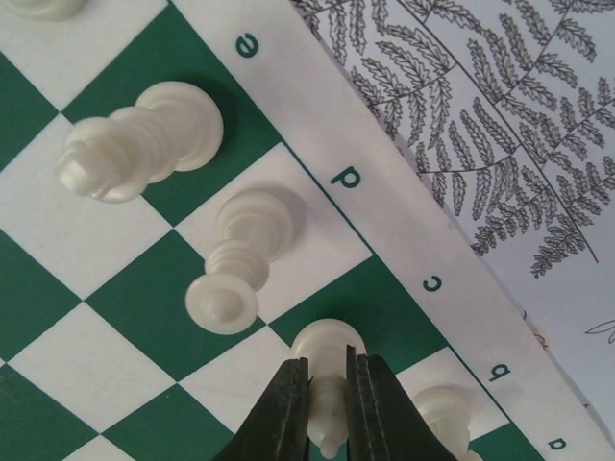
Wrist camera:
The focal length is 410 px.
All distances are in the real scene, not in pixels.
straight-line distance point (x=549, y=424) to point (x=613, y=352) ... 0.03 meters.
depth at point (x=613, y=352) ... 0.12 meters.
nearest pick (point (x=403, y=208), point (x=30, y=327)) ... Point (x=403, y=208).
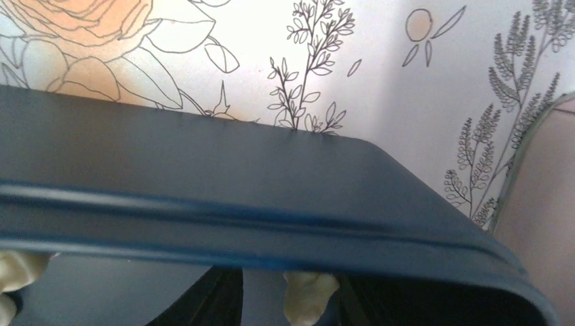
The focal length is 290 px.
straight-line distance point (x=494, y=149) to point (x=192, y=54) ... 0.10 meters.
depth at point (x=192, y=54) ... 0.08 meters.
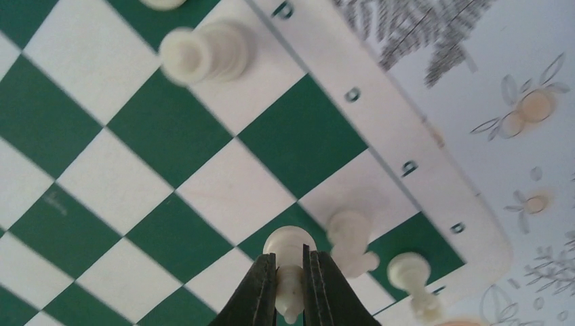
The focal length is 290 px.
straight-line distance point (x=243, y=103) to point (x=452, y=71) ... 0.08 meters.
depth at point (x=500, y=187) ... 0.12 meters.
